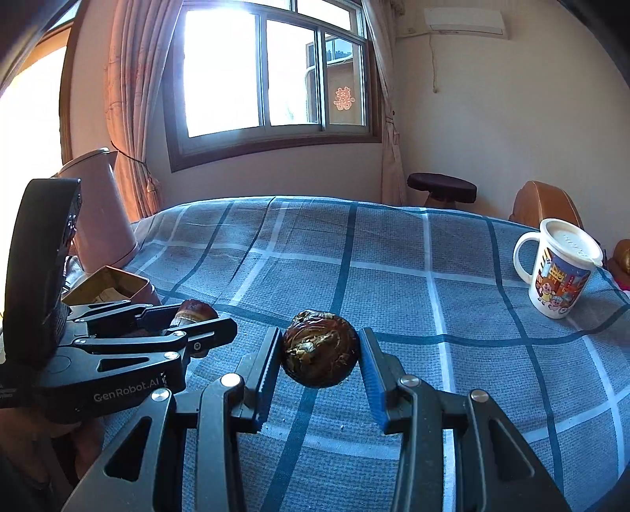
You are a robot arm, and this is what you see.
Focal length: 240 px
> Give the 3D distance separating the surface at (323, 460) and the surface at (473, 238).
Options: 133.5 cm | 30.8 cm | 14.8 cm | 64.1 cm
30.8 cm
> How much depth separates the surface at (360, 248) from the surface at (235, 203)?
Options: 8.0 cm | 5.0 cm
8.0 cm
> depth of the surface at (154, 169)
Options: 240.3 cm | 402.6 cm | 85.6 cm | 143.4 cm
85.6 cm
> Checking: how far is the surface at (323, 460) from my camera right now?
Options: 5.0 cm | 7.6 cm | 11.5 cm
11.5 cm
